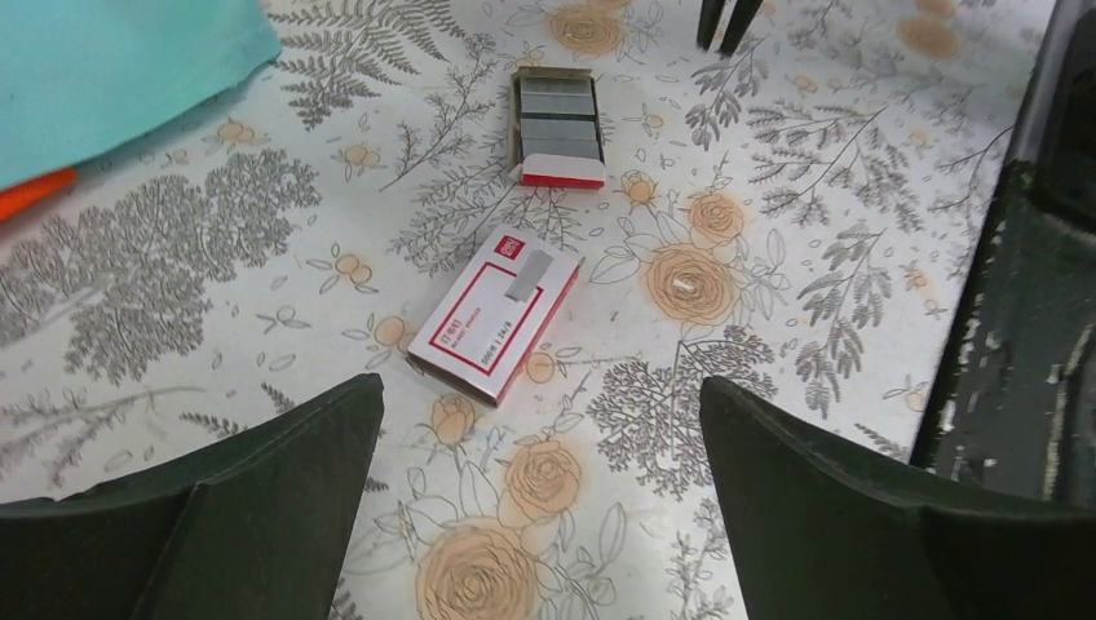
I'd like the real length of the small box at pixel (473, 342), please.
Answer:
6.9 centimetres
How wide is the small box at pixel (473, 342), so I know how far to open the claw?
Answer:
4.0 centimetres
